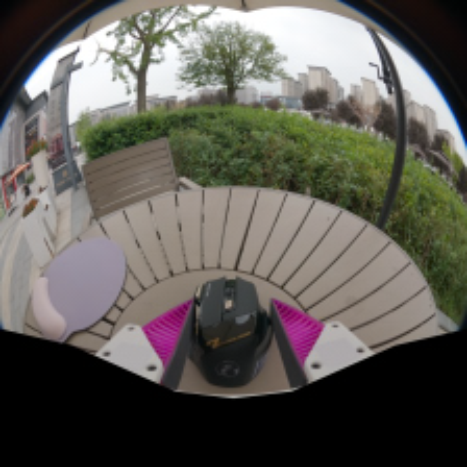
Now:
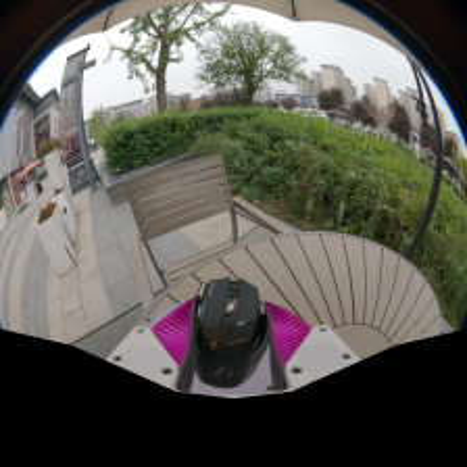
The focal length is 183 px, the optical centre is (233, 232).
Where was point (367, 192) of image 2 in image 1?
[334, 175]
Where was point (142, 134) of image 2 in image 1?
[119, 133]
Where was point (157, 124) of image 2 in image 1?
[134, 122]
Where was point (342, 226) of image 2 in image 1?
hidden
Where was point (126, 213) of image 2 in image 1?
hidden
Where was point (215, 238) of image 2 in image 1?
hidden
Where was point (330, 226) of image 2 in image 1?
hidden
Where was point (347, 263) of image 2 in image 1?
[252, 209]
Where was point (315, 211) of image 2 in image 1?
hidden
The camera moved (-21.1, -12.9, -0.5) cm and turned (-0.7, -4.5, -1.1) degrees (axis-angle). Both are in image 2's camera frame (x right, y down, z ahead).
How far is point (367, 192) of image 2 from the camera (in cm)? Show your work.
Match in image 1: (334, 175)
Lens distortion: too large to triangulate
Depth by eye ~ 120.7 cm
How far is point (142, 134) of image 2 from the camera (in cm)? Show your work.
Match in image 1: (119, 133)
Lens distortion: too large to triangulate
Depth by eye ~ 240.9 cm
